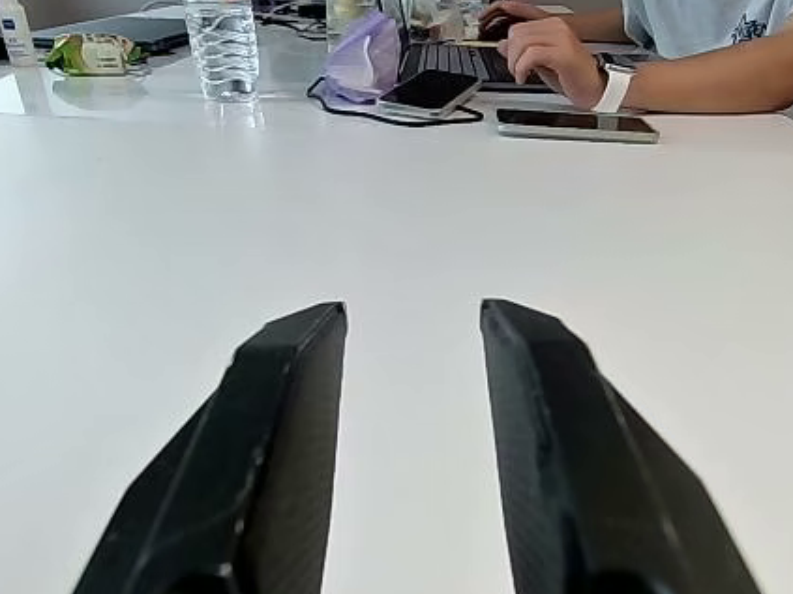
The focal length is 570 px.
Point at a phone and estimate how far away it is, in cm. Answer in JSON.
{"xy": [576, 126], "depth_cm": 55.7}
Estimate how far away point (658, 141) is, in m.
0.550
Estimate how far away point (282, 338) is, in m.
0.079
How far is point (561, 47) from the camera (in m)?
0.632
